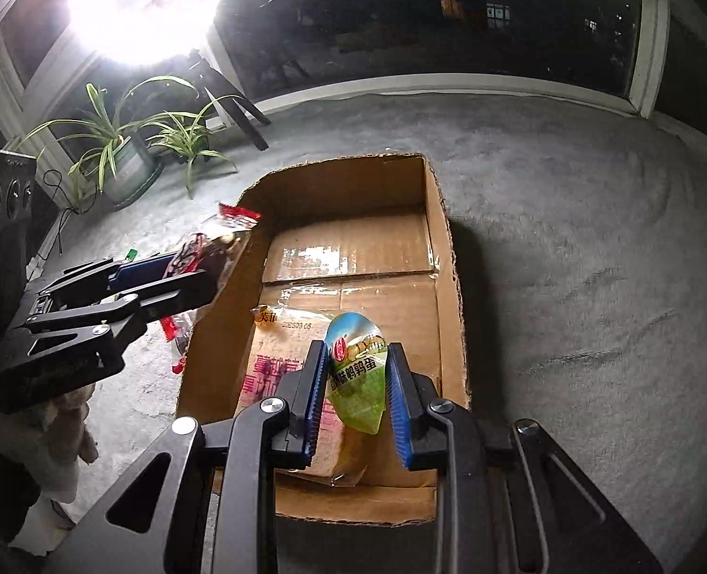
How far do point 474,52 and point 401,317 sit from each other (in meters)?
0.49

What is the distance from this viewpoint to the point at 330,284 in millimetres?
245

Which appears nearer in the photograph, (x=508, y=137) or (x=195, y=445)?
(x=195, y=445)

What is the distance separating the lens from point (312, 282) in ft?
0.82

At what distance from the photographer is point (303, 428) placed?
0.07 metres

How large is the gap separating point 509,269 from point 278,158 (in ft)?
1.08

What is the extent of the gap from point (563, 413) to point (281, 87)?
63.8 cm

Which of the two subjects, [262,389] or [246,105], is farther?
[246,105]

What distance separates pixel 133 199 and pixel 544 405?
68.6 cm

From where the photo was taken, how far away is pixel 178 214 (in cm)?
36.8

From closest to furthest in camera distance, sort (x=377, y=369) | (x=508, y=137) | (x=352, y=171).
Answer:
(x=377, y=369), (x=352, y=171), (x=508, y=137)

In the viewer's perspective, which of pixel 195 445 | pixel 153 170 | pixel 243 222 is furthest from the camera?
pixel 153 170

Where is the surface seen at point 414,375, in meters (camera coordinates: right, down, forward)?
(0.021, 0.031, 0.097)

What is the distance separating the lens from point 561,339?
0.599ft

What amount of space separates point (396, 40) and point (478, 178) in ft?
1.05

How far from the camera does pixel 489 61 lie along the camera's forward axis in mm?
363

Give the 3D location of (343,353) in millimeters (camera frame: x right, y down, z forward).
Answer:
(-4, 26, 114)

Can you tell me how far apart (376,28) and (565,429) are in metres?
0.58

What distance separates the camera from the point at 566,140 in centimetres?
29.2

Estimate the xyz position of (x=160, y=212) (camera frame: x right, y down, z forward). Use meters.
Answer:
(-0.316, -0.120, 0.388)

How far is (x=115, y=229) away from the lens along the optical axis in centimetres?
41.5

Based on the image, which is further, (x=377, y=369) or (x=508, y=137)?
(x=508, y=137)

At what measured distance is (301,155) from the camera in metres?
0.37
